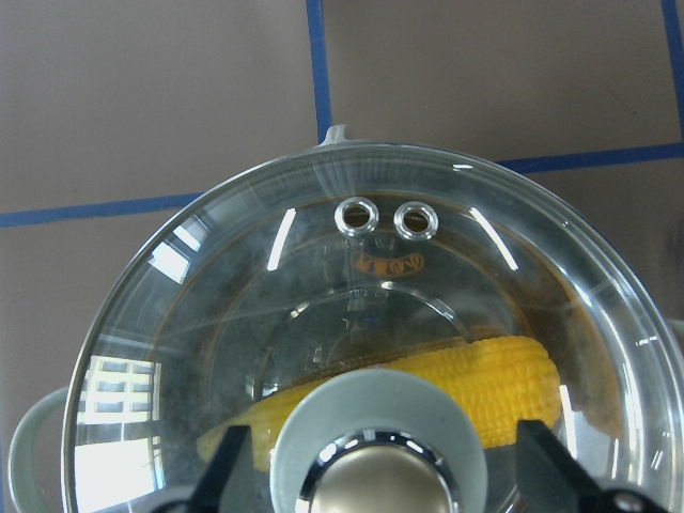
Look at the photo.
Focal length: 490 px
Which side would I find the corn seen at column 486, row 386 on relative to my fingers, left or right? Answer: Looks like right.
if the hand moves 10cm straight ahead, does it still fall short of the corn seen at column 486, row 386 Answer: No
